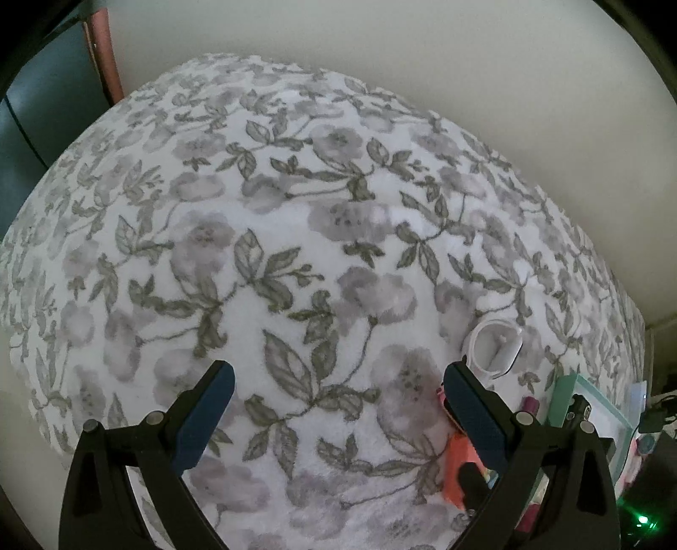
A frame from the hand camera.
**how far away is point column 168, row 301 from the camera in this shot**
0.18 metres

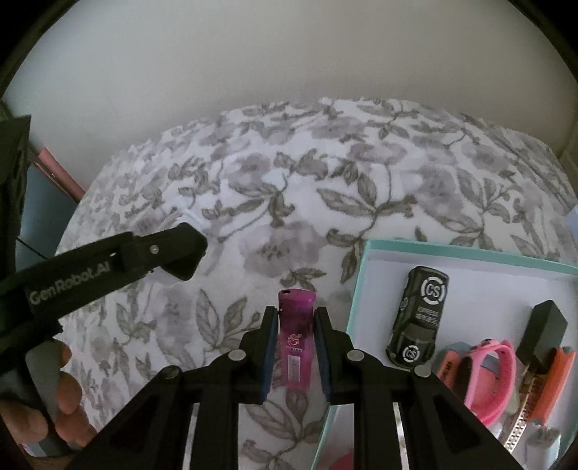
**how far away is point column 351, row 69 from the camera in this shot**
0.27 metres

